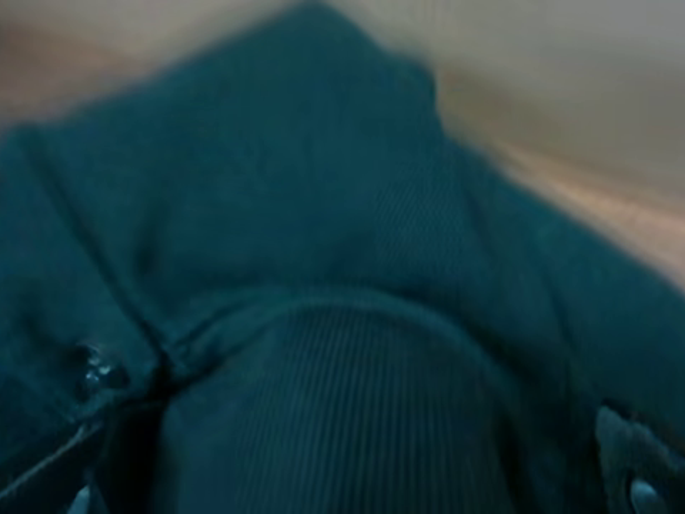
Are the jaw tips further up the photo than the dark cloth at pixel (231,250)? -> no
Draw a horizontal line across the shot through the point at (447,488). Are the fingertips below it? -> no
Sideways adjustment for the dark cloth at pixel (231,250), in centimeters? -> left 6.7 cm
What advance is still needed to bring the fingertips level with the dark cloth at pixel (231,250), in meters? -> 0.128 m
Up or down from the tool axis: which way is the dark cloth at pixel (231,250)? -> down
